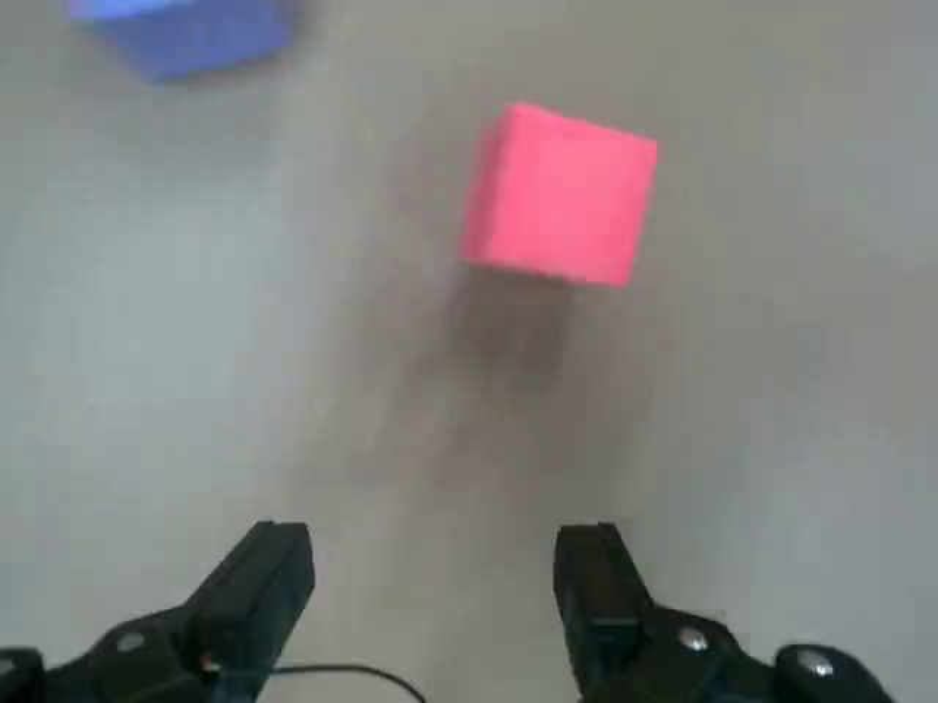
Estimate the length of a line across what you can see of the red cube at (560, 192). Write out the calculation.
True span ≈ 6.3 cm
Opposite edges: (542, 274), (577, 120)
Span in pixels = √((577 - 542)² + (274 - 120)²) = 158 px
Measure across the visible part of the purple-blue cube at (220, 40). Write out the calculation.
True span ≈ 7.1 cm
Opposite edges: (107, 40), (290, 40)
Span in pixels = 290 - 107 = 183 px
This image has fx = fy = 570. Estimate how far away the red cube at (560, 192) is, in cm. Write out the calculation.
Depth = focal length × true span / span in pixels = 570 × 6.3 / 158 = 22.7 cm
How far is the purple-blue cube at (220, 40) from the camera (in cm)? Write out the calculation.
Depth = focal length × true span / span in pixels = 570 × 7.1 / 183 = 22.1 cm
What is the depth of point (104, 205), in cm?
23.9
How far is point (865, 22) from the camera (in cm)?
31.3
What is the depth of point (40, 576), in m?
0.253
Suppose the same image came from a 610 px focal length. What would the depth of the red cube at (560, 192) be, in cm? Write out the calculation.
Depth = focal length × true span / span in pixels = 610 × 6.3 / 158 = 24.3 cm
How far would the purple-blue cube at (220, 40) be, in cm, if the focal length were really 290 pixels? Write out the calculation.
Depth = focal length × true span / span in pixels = 290 × 7.1 / 183 = 11.3 cm
